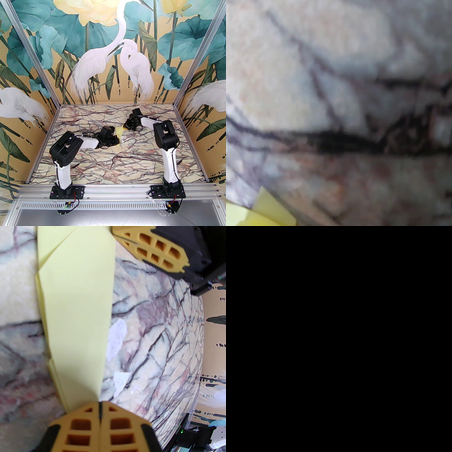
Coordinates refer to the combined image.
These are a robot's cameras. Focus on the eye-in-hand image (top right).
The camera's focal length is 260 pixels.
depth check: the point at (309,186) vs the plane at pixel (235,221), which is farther the plane at pixel (235,221)
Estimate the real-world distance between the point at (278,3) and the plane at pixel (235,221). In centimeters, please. roughly 10.0 cm
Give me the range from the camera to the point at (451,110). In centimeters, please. roughly 5.0 cm
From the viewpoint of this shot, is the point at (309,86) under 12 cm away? yes
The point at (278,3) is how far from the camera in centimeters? roughly 6.5 cm
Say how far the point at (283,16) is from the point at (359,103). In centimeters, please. roughly 3.1 cm
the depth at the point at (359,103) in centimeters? roughly 6.1 cm
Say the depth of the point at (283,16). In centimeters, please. roughly 6.5 cm
